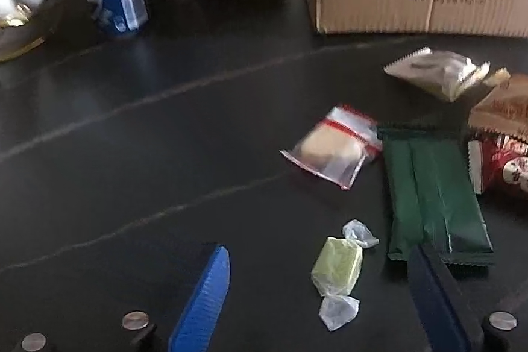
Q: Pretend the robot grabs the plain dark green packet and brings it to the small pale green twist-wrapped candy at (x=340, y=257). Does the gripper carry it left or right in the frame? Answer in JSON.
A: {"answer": "left"}
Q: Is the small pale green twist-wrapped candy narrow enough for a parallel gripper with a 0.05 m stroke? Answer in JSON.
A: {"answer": true}
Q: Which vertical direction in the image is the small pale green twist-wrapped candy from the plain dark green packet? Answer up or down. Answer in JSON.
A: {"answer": "down"}
